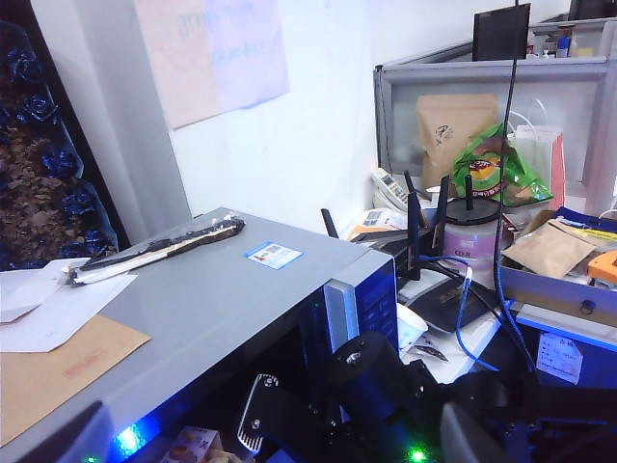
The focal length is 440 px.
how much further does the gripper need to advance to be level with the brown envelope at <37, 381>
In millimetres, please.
~196 mm

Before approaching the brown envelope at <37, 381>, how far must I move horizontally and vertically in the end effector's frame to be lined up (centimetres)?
22.8 cm to the left; 20.9 cm down

